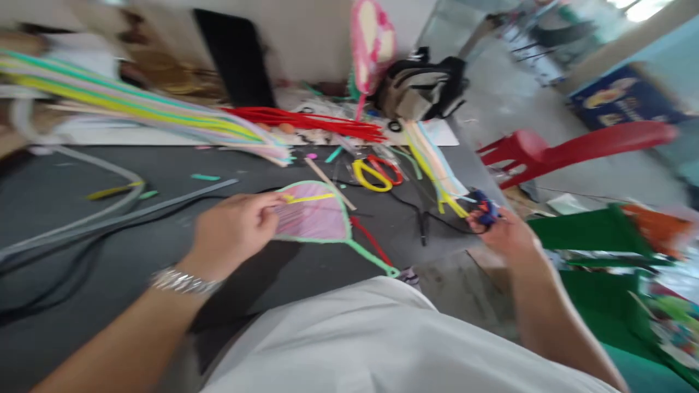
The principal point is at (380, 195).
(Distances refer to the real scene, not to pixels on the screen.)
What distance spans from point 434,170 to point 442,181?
3.7cm

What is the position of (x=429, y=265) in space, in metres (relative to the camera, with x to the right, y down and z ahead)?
(0.289, 0.549, 1.056)

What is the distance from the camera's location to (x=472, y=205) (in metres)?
0.43

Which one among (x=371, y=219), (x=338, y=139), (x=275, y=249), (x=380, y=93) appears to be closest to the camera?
(x=275, y=249)

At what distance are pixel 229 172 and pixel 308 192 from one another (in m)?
0.16

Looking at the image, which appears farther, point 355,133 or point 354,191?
point 355,133

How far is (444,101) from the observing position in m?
0.44

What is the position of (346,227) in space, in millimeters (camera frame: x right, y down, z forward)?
(-60, 76, 316)

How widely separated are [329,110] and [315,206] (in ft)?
1.01

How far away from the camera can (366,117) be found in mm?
449

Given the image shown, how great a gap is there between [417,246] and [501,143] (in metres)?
1.45

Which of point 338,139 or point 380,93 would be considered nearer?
point 338,139

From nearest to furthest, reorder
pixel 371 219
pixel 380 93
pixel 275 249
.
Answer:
pixel 275 249
pixel 371 219
pixel 380 93

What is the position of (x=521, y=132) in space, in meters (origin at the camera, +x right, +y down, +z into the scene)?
(1.042, -0.620, 1.317)

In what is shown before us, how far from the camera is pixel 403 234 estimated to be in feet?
1.17

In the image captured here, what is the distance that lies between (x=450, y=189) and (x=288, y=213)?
1.101ft

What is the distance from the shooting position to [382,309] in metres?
0.22

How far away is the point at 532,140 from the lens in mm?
1350

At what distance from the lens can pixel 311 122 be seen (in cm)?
37.0

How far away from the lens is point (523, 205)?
1505 millimetres

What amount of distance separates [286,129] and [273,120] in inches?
1.19

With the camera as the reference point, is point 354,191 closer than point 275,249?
No

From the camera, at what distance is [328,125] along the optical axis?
14.96 inches
